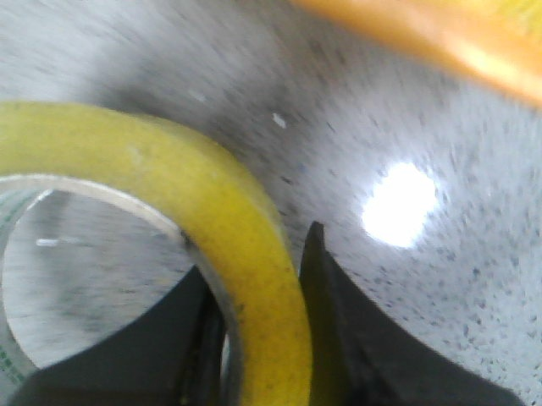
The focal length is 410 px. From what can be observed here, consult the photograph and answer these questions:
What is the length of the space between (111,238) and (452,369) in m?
0.155

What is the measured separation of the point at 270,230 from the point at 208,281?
0.017 meters

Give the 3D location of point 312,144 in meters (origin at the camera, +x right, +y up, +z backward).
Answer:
(0.017, 0.017, -0.173)

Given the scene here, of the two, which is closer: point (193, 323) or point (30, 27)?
point (193, 323)

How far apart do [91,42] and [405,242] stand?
0.160m

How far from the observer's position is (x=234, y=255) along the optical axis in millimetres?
87

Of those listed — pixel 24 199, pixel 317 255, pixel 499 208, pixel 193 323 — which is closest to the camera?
pixel 193 323

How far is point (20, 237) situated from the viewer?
0.191 m

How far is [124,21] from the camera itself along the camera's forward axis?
0.182m

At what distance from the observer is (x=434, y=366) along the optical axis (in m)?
0.067

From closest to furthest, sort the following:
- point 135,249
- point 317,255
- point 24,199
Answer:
point 317,255 < point 24,199 < point 135,249

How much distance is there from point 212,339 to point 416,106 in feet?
0.405

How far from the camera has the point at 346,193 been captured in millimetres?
171

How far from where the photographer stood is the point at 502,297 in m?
0.164

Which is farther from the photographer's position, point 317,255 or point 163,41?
point 163,41

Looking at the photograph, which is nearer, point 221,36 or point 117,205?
point 117,205

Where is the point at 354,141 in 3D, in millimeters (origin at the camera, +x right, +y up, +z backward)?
(34, 18, -170)

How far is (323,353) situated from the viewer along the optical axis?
3.42 inches

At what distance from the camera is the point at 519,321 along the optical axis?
16.3cm

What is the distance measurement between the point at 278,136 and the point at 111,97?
0.076 meters

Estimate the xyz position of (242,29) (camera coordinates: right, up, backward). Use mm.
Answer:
(-12, 65, -175)

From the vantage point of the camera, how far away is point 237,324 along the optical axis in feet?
0.291

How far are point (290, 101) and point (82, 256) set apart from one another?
0.378ft
